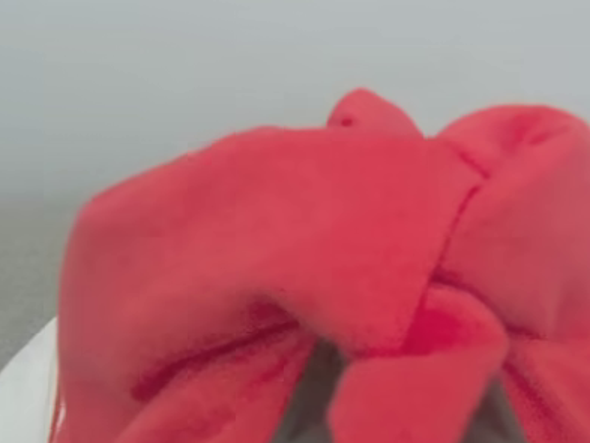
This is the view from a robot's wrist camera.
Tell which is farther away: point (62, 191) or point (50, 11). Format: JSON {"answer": "point (62, 191)"}
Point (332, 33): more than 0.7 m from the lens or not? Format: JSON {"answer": false}
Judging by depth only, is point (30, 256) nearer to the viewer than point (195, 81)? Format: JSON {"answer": true}
